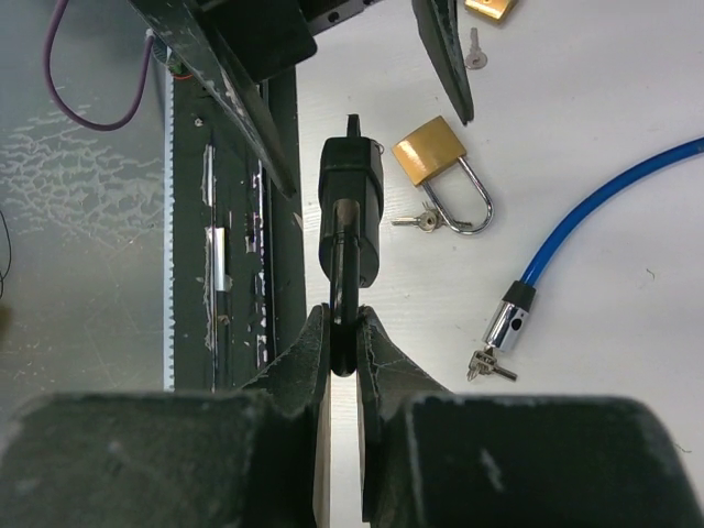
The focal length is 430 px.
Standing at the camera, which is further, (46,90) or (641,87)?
(46,90)

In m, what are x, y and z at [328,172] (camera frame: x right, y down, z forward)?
(-0.010, -0.038, 0.177)

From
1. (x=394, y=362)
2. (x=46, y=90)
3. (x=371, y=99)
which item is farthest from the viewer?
(x=46, y=90)

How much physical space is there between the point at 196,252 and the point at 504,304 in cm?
32.7

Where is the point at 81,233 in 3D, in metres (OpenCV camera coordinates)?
(-0.337, -0.039, 0.531)

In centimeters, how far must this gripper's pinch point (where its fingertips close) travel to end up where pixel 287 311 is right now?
31.9

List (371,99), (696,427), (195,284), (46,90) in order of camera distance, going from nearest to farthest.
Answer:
(696,427), (371,99), (195,284), (46,90)

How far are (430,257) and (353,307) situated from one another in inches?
11.23

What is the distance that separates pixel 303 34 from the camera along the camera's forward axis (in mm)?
216

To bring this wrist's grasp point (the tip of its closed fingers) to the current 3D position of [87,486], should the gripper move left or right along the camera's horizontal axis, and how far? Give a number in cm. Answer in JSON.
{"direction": "left", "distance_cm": 1.7}

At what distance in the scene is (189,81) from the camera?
0.51 m

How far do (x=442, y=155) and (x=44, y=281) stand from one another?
51.0 centimetres

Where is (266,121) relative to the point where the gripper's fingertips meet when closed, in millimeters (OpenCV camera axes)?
(-39, -85, 54)

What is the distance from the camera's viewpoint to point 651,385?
341mm

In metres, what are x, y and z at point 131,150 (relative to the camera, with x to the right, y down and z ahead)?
(-0.271, -0.141, 0.523)

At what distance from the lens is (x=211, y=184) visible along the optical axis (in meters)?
0.48

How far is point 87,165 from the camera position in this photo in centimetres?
54.2

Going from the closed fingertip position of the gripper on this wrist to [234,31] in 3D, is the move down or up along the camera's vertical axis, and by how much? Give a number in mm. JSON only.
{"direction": "up", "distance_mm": 129}

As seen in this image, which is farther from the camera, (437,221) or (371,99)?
(371,99)

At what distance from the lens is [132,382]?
0.48 metres

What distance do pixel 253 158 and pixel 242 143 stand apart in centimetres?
2.4

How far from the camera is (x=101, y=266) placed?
0.52 metres

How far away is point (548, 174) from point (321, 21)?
0.25 metres

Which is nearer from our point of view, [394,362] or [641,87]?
[394,362]

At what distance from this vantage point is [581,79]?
1.259ft

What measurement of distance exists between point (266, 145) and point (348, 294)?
0.09m

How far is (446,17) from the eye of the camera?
17.3cm
